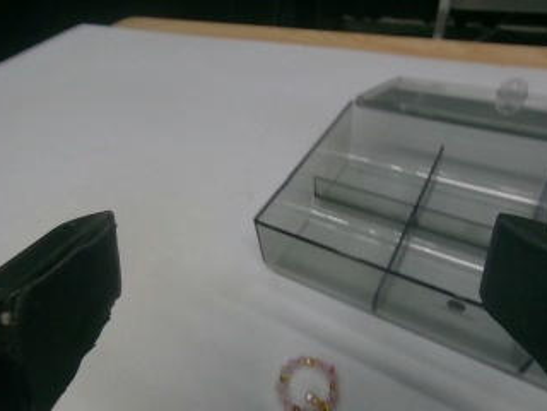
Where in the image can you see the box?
column 428, row 232
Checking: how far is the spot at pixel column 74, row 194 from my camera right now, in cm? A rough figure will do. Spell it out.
Twenty-eight centimetres.
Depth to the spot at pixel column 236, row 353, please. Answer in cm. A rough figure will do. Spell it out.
Eighteen centimetres.
